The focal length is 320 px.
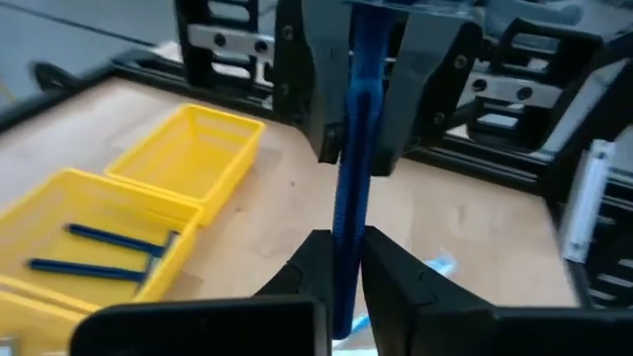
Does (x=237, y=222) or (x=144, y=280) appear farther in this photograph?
(x=237, y=222)

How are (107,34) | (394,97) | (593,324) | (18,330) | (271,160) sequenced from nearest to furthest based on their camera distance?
1. (593,324)
2. (394,97)
3. (18,330)
4. (271,160)
5. (107,34)

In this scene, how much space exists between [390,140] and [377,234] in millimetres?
30

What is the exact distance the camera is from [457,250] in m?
0.370

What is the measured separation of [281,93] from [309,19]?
0.029m

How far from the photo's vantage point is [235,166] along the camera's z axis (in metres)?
0.367

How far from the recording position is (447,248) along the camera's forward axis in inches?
14.61

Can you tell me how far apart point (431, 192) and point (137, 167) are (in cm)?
36.7

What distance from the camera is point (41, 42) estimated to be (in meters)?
2.454

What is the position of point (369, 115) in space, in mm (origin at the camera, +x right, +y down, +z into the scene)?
(14, -18, 88)

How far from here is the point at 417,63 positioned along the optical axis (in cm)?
11.7

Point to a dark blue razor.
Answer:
(352,178)

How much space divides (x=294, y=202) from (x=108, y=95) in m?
0.373

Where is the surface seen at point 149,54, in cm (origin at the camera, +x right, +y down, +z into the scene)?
(-31.6, -23.7, 59.3)

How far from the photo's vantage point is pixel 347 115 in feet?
0.295

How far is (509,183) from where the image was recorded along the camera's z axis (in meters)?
0.462

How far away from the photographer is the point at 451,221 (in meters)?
0.404
